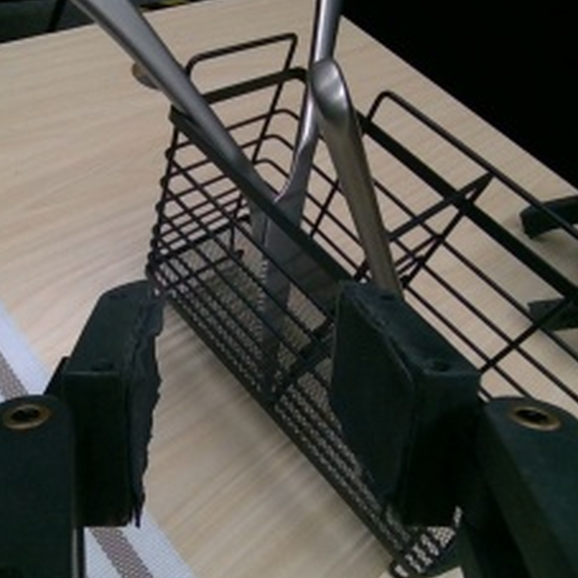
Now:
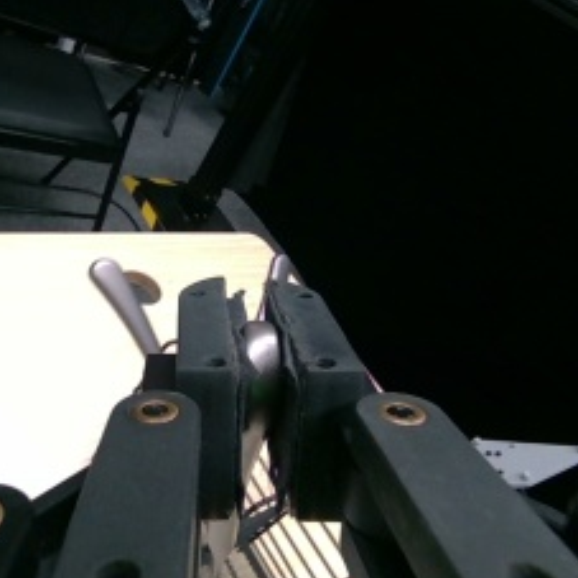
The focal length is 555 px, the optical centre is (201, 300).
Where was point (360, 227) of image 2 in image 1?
out of view
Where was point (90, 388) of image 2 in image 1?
[128, 199]
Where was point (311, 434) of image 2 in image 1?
on the gripper
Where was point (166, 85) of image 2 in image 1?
out of view
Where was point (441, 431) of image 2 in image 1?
on the gripper
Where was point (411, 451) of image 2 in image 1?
on the gripper
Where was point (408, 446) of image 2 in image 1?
on the gripper
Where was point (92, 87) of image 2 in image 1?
out of view
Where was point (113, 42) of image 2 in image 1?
out of view
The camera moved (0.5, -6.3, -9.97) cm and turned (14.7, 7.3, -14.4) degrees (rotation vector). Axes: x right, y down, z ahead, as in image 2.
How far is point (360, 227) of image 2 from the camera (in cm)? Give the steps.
In image 1: out of view, so can't triangulate
Estimated depth ≈ 147.1 cm
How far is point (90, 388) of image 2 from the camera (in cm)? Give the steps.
In image 1: (128, 199)
Lens distortion: small
Corrected for the turn = (128, 199) rotated by (-14.7, -7.3, 14.4) degrees = (67, 317)
Parallax in y = 317 - 388 = -71 px
Pixels from centre = 317 - 300 = 17 px
Depth = (focal length * move down - pixels from centre * move ahead) / parallax = (555 * (-6.3) - 17 * (-9.97)) / (-71) = (-3496.5 - (-169.49)) / (-71) = -3327.01 / (-71) = 46.9 cm
